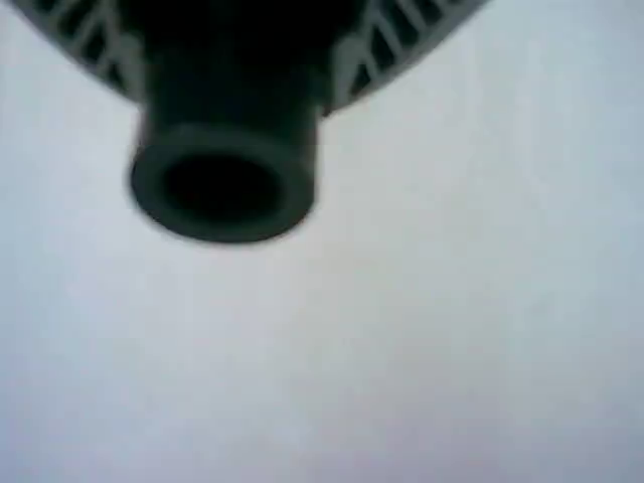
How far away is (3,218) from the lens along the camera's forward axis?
0.288 metres

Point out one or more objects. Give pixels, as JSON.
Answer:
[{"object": "black sleeve", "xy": [223, 185]}]
